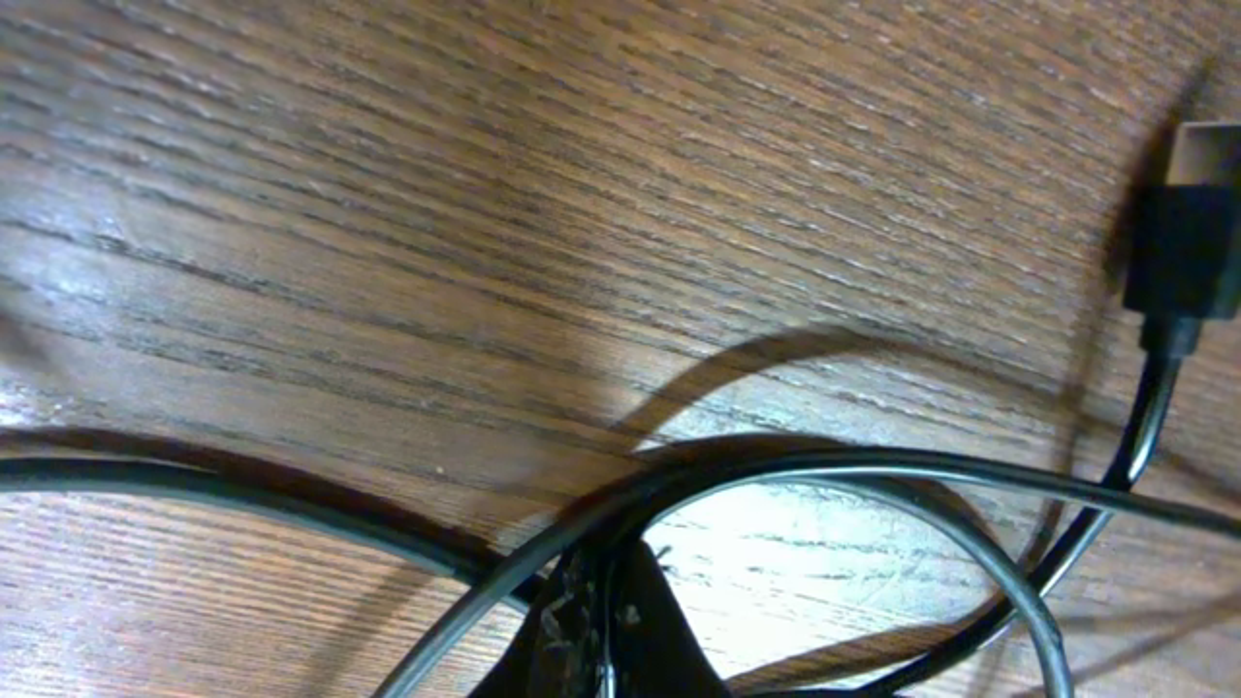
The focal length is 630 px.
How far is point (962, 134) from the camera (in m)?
0.074
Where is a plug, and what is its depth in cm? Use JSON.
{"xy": [1183, 284], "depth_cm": 7.8}
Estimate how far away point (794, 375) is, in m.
0.086
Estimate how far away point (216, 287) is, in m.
0.073
